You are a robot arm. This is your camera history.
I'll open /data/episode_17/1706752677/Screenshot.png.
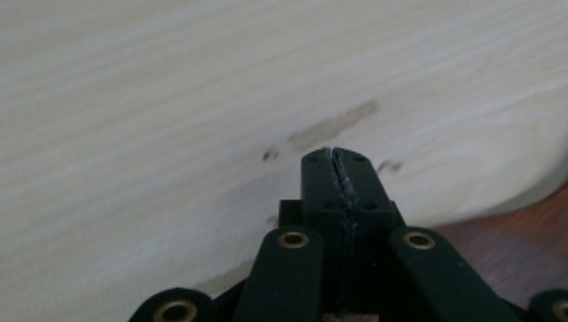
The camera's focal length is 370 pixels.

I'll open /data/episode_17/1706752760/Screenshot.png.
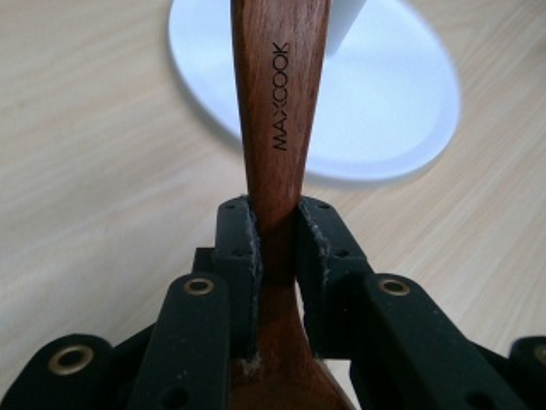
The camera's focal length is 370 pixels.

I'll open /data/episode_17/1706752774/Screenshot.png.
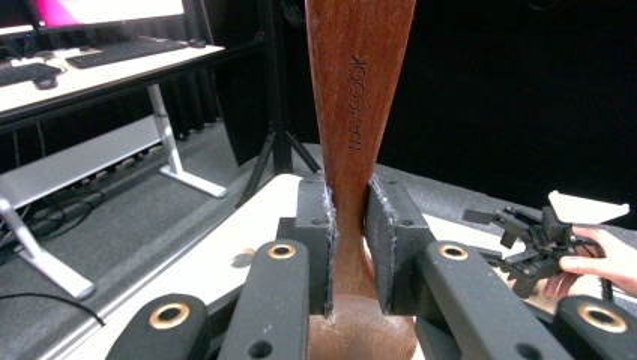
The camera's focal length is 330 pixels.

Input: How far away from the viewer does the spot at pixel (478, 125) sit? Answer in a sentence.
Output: The range from the camera to the spot at pixel (478, 125) is 143.2 cm.
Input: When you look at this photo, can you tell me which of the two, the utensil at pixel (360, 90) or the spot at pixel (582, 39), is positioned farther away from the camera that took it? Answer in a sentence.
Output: Between the utensil at pixel (360, 90) and the spot at pixel (582, 39), the one lying at greater depth is the spot at pixel (582, 39).
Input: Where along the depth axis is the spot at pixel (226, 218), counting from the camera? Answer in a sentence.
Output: Along the camera's viewing axis, the spot at pixel (226, 218) is 172.0 cm out.
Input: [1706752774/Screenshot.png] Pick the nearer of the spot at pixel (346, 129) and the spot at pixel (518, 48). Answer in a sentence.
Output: Of the spot at pixel (346, 129) and the spot at pixel (518, 48), the shallower in depth is the spot at pixel (346, 129).
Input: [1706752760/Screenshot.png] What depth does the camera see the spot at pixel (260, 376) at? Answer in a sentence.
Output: The image puts the spot at pixel (260, 376) at a depth of 9.4 cm.
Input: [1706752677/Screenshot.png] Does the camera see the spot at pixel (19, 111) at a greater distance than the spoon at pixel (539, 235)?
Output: yes
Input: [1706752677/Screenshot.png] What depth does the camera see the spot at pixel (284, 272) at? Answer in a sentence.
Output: As far as I can tell, the spot at pixel (284, 272) is 6.3 cm from the camera.
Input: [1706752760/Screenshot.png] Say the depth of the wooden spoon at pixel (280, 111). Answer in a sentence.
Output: The camera sees the wooden spoon at pixel (280, 111) at a depth of 8.6 cm.
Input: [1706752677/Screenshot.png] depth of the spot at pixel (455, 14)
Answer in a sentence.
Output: The image puts the spot at pixel (455, 14) at a depth of 17.0 cm.
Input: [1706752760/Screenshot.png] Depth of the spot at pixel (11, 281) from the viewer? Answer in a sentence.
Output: The camera is separated from the spot at pixel (11, 281) by 15.1 cm.
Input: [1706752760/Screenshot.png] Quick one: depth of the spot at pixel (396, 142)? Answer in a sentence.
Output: The camera's distance to the spot at pixel (396, 142) comes out to 24.1 cm.
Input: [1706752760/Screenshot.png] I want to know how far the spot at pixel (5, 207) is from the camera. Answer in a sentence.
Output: Looking through the camera, the spot at pixel (5, 207) is about 16.2 cm away.
